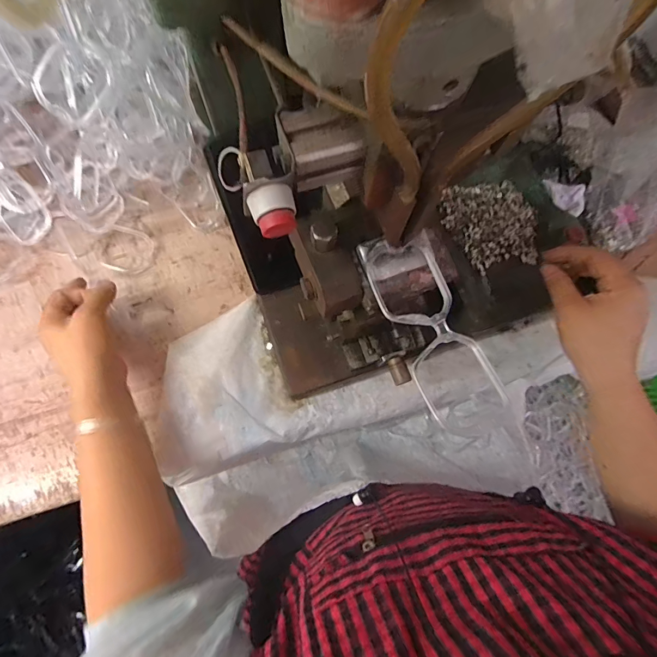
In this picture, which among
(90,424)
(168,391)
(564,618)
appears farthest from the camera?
(168,391)

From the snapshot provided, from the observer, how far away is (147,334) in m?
0.494

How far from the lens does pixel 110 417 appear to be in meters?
0.380

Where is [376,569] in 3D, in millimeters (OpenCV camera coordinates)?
(35, 176, 280)

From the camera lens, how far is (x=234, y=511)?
19.87 inches

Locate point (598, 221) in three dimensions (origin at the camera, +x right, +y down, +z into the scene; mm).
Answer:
(417, -165, 592)

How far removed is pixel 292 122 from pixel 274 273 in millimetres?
254

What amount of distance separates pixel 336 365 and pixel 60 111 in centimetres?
37.8

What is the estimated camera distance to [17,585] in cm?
110.3

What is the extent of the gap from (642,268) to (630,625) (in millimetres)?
667

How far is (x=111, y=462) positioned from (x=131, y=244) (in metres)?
0.302

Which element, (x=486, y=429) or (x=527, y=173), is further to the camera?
(x=486, y=429)

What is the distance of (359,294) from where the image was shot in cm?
29.4

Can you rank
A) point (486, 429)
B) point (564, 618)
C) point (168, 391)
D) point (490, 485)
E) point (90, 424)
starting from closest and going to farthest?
point (564, 618), point (90, 424), point (168, 391), point (490, 485), point (486, 429)

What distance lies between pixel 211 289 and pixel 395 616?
1.351 ft

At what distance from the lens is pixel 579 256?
15.01 inches

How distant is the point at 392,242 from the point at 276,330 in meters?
0.206

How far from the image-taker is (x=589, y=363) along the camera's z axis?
0.364 meters

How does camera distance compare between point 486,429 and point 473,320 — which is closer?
point 473,320

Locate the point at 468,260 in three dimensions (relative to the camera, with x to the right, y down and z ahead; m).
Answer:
(0.167, -0.082, 0.459)

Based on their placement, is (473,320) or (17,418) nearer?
(473,320)

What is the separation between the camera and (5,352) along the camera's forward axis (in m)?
0.496

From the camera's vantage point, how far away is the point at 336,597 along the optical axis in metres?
0.268
